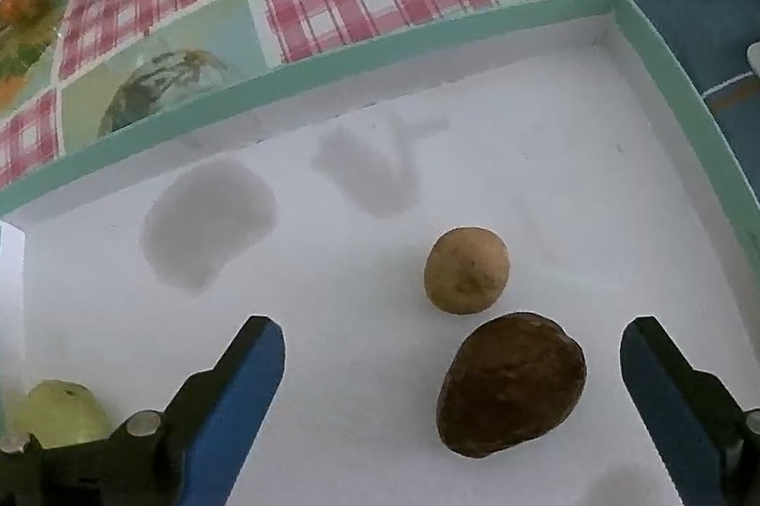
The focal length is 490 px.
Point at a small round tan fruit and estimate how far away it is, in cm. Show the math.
Position in the image: (466, 271)
Endpoints: (456, 314), (478, 226)
Span in pixels = sqrt((478 - 456)^2 + (314 - 226)^2) = 91 px
Physical span: about 2.6 cm
Depth = focal length * physical span / span in pixels = 490 * 2.6 / 91 = 14.0 cm
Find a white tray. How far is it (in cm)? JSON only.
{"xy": [709, 128], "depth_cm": 14.5}
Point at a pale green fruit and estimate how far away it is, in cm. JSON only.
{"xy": [59, 413], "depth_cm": 11.0}
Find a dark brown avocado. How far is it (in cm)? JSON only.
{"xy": [510, 385], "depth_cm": 11.6}
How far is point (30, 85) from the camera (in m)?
0.20
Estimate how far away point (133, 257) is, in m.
0.16
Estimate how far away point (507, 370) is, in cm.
11.7
